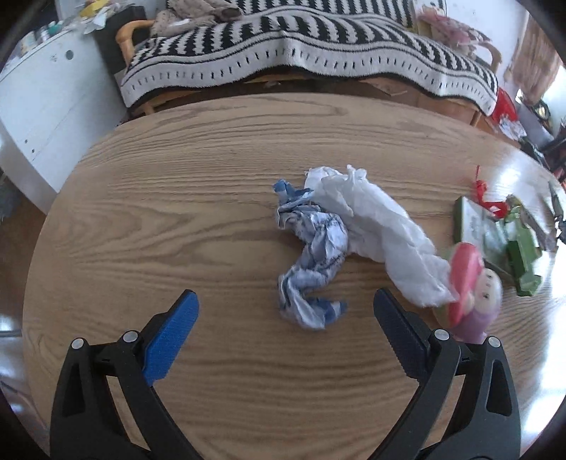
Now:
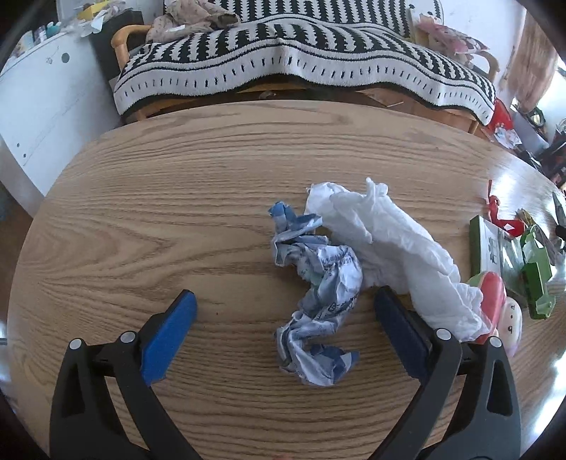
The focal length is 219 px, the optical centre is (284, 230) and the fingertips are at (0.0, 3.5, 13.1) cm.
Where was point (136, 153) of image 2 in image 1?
[153, 142]
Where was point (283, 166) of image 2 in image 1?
[287, 152]
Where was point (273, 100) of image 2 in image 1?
[276, 93]
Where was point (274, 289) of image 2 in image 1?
[278, 251]
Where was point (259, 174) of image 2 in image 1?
[266, 159]
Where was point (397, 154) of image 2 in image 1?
[389, 142]
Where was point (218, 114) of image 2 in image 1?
[226, 107]
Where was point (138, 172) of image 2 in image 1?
[157, 159]
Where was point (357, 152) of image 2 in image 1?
[353, 139]
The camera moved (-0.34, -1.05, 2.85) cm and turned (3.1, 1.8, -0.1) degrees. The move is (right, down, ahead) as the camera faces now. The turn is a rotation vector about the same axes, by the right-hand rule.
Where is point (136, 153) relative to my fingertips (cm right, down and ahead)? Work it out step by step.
In image 1: (153, 142)
Lens distortion: too large to triangulate
Depth ≈ 19.4 cm
Right of the camera ≈ -16.7 cm
Down from the camera ≈ -8.7 cm
From the fingertips = (right, down, depth) - fingertips = (-16.7, -8.7, 19.4) - (0.0, 3.5, 13.1) = (-16.7, -12.2, 6.3) cm
Between the fingers? no
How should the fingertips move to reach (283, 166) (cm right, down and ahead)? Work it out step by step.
In image 1: (287, 152)
Lens distortion: small
With the camera's turn undone = (287, 152) rotated by (-3.1, -1.8, 0.1) degrees = (280, 165)
Disparity in x = 280 - 283 = -3 px, too small to triangulate
Depth ≈ 17.3 cm
Right of the camera = (x - centre x) · depth / focal length = (283 - 284) · 17.3 / 219 = -0.1 cm
Down from the camera = (y - centre y) · depth / focal length = (166 - 230) · 17.3 / 219 = -5.1 cm
From the fingertips = (right, down, depth) - fingertips = (-0.1, -5.1, 17.3) - (0.0, 3.5, 13.1) = (-0.1, -8.6, 4.2) cm
Between the fingers? no
